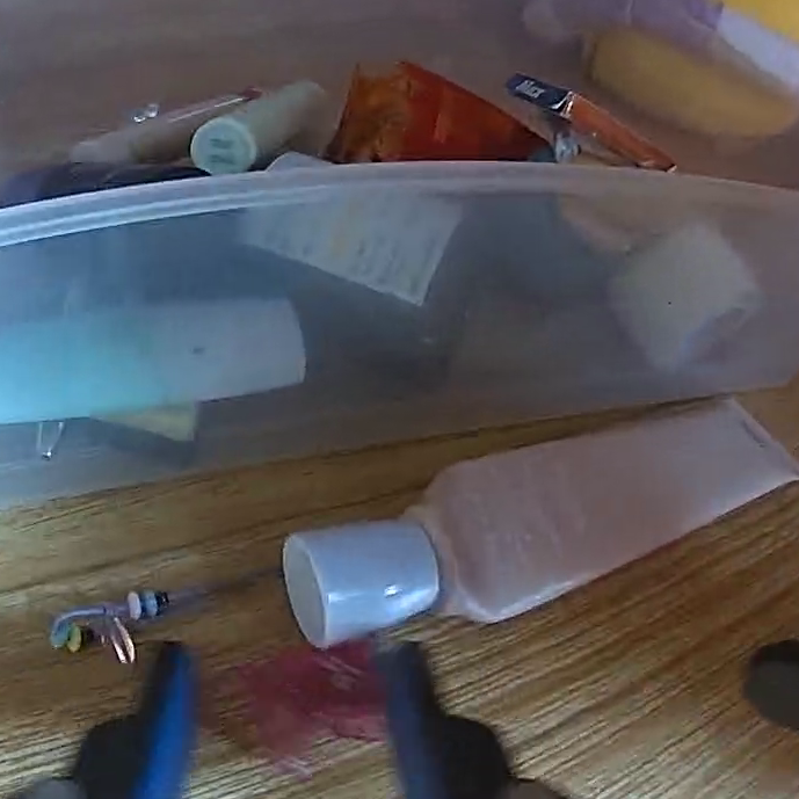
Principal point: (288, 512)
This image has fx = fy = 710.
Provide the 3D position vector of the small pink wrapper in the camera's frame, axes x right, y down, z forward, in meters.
[0.004, 0.040, 0.128]

